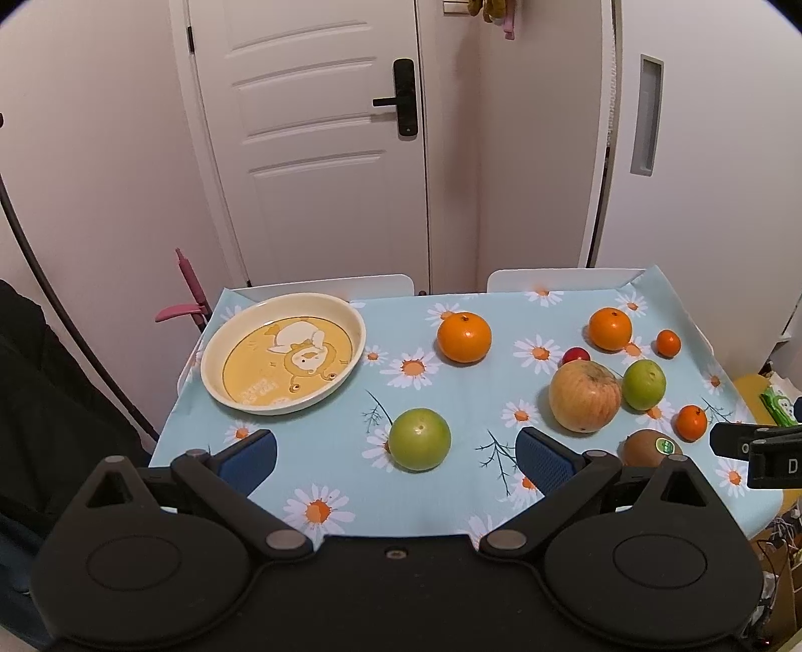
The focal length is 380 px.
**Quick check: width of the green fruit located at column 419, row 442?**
Somewhere near 0.052 meters.

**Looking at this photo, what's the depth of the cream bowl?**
The camera is 0.487 meters from the cream bowl.

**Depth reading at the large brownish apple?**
Roughly 0.301 meters from the viewpoint.

